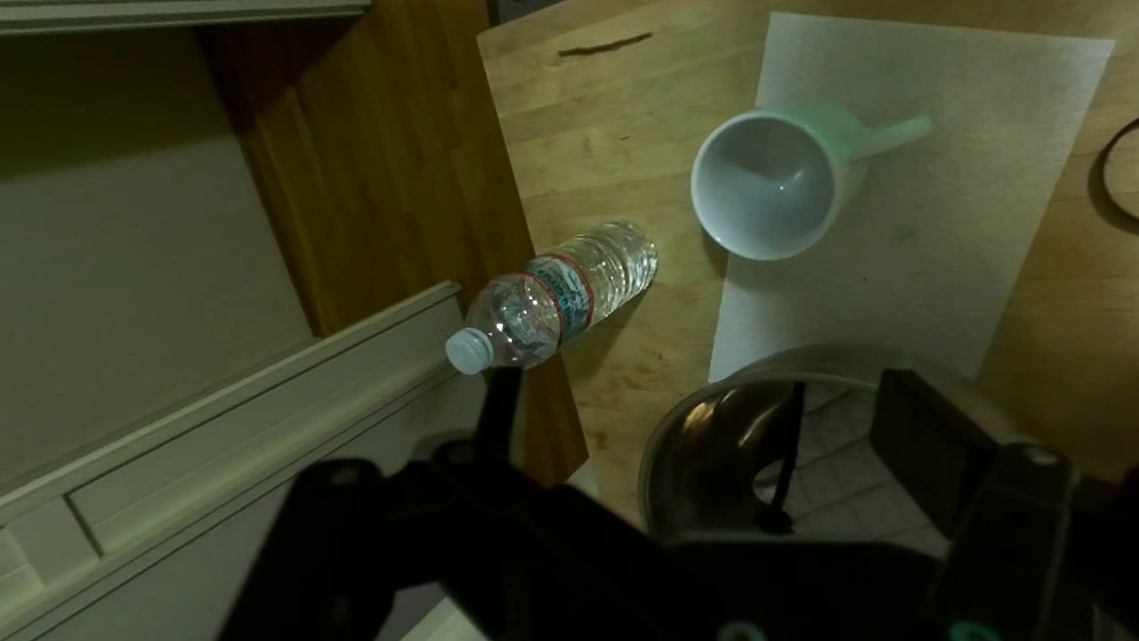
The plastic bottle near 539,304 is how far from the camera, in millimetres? 416 mm.
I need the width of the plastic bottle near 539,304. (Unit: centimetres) 5.8 cm.
